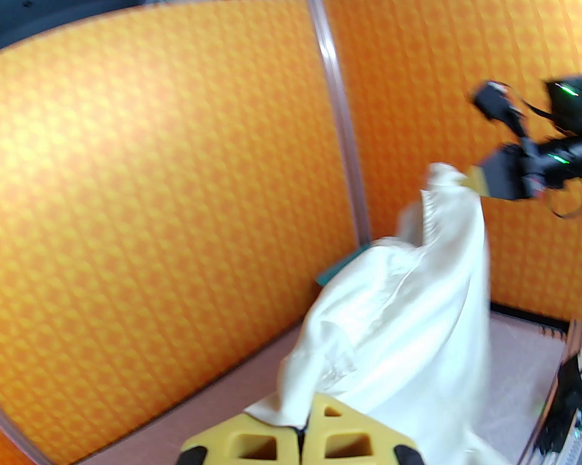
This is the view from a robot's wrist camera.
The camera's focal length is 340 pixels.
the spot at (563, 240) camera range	55.4cm
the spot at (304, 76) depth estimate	84.3cm
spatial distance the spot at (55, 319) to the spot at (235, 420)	67.1cm
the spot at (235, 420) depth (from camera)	7.1cm
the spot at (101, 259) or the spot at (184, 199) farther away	The spot at (184, 199)
